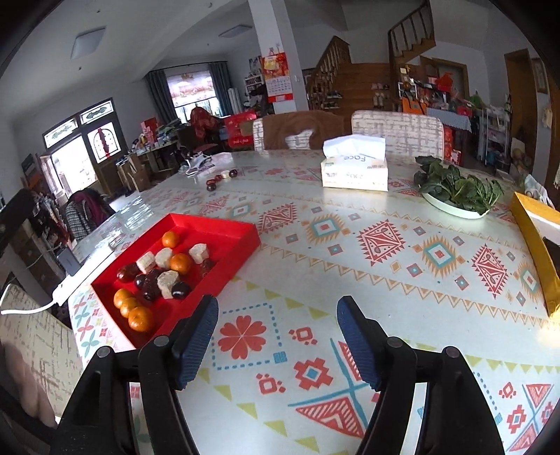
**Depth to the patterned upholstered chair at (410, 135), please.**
66.7 centimeters

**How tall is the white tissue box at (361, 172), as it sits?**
5.9 centimeters

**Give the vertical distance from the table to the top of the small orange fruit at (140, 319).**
3.5 centimeters

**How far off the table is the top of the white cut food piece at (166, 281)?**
2.8 centimeters

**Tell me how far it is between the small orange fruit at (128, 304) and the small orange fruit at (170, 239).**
15.4 centimeters

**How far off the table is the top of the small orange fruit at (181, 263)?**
3.3 centimeters

